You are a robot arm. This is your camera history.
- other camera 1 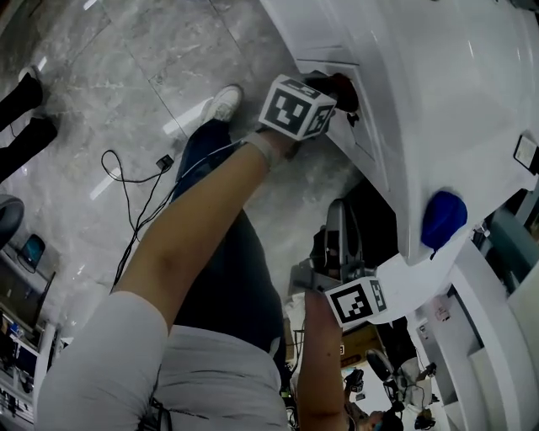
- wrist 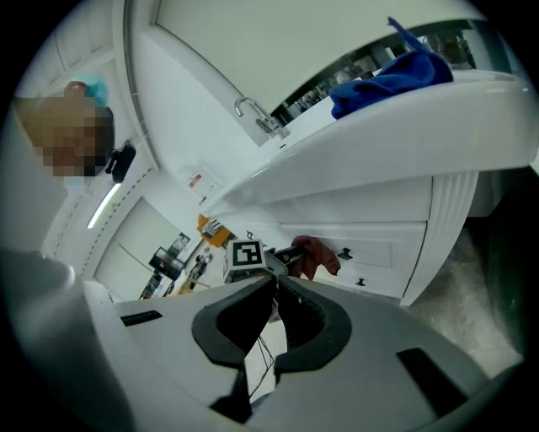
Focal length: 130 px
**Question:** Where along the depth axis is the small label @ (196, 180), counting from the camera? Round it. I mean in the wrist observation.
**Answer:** ~134 cm

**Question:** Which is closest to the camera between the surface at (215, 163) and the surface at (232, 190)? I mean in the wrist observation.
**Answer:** The surface at (232, 190)

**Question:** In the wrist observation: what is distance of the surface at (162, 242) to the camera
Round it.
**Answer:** ~320 cm

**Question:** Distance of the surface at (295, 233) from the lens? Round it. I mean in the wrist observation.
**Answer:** ~33 cm

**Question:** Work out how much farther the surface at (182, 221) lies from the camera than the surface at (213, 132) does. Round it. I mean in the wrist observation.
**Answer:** ~253 cm

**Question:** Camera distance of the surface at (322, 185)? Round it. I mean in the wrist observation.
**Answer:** ~11 cm

